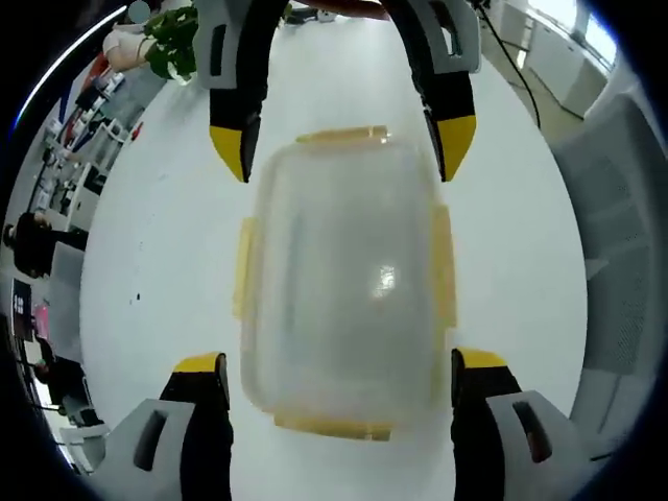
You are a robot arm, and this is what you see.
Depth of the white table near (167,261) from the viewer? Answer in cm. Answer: Its depth is about 23.1cm.
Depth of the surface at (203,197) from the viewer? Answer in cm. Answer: Its depth is about 24.1cm.
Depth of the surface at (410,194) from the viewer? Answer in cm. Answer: Its depth is about 18.8cm.
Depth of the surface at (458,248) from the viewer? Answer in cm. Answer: Its depth is about 16.8cm.
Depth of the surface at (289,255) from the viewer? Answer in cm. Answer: Its depth is about 19.5cm.
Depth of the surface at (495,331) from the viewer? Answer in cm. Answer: Its depth is about 14.3cm.
